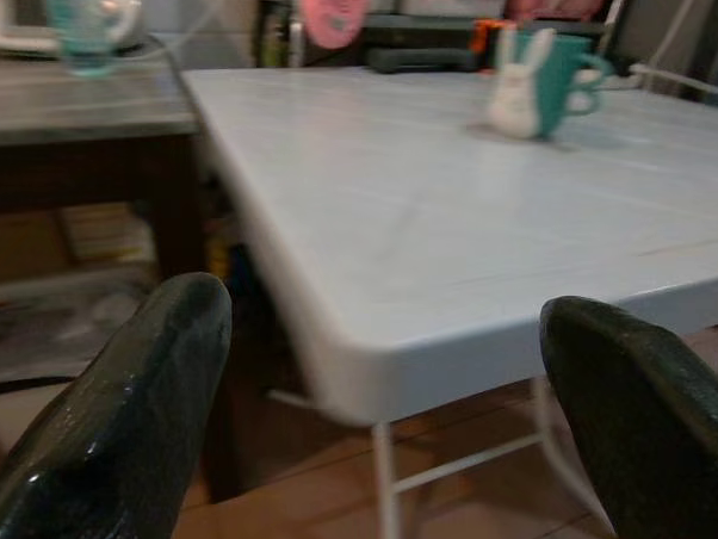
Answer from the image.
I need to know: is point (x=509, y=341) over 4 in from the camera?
yep

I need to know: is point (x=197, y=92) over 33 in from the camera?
nope

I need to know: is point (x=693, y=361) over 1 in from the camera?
yep

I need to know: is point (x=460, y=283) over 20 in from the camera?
nope

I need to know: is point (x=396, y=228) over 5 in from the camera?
yep

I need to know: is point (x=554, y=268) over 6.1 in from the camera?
yep

